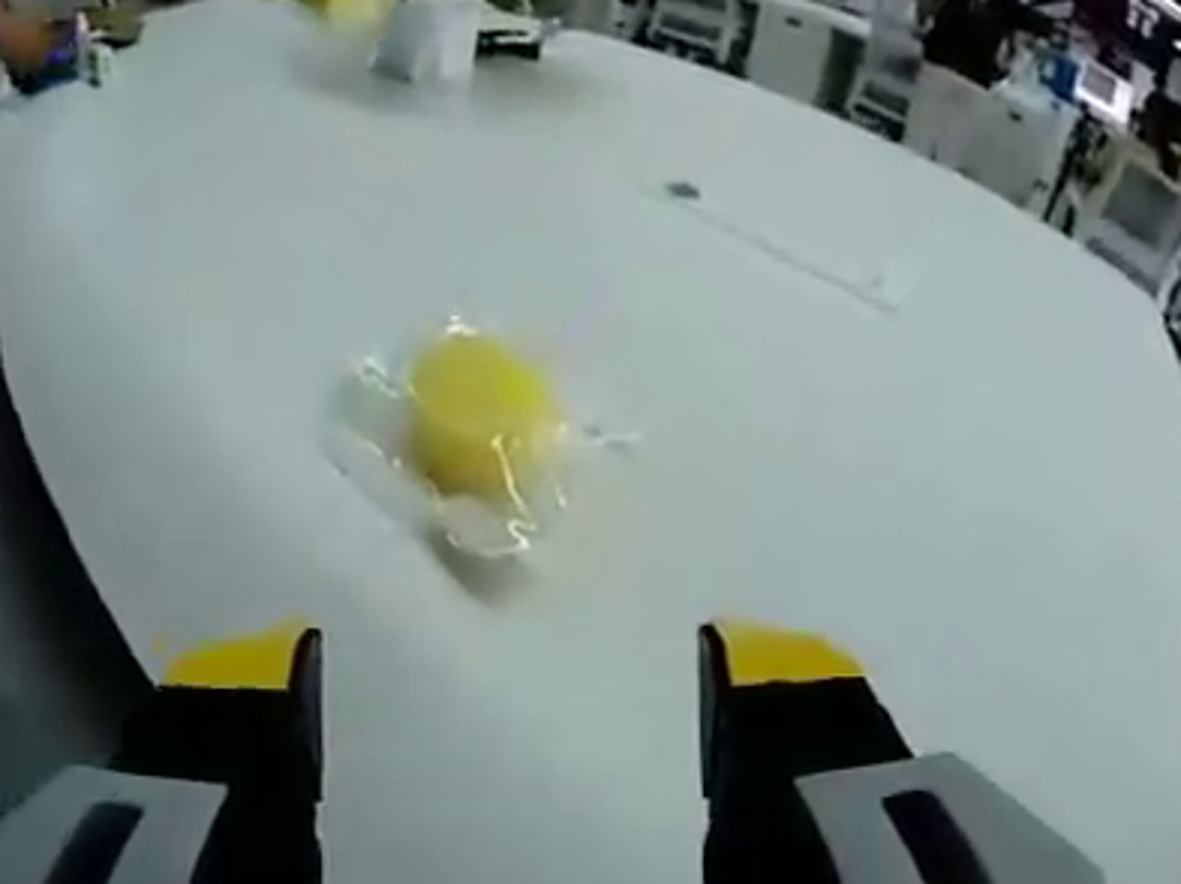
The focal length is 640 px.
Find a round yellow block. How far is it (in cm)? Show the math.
Pixel: (485, 431)
Edge pixels: (413, 419), (563, 419)
Size in the image = 563 - 413 = 150 px
True size ~ 7.3 cm
Depth = focal length * true size / size in the image = 640 * 7.3 / 150 = 31.1 cm
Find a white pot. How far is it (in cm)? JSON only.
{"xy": [431, 31], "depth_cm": 77.4}
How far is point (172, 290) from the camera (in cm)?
42.7
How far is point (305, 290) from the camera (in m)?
0.44
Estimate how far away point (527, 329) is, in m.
0.42
